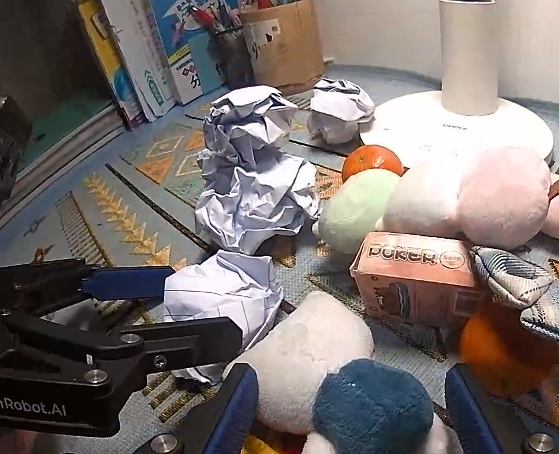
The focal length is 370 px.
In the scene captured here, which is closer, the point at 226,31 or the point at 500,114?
the point at 500,114

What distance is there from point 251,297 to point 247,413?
73 mm

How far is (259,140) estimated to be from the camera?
0.199 metres

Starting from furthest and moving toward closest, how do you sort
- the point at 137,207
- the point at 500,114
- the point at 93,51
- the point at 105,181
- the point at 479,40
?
the point at 93,51
the point at 105,181
the point at 137,207
the point at 500,114
the point at 479,40

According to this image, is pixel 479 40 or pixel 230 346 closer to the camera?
pixel 230 346

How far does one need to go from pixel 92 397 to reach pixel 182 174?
0.930ft

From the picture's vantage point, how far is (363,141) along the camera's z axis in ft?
0.884

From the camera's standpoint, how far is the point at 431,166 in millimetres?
152

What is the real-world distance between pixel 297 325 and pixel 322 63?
40.5 centimetres

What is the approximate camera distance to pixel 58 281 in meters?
0.167

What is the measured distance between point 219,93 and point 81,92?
298 mm

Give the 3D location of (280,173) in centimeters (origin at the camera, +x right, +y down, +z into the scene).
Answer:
(0.0, -3.0, 20.7)

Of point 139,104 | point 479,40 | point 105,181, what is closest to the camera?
point 479,40

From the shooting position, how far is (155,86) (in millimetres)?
534

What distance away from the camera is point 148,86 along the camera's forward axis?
525mm

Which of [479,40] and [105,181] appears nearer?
[479,40]

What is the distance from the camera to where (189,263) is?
0.790 feet

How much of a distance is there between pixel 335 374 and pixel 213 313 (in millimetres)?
74

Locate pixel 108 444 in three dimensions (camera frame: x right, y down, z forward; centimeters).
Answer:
(-9.6, 10.7, 15.2)

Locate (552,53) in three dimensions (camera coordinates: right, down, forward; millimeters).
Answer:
(230, -169, 233)

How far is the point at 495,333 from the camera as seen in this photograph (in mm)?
106

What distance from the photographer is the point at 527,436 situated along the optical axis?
6.0cm

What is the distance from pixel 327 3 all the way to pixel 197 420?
480 mm
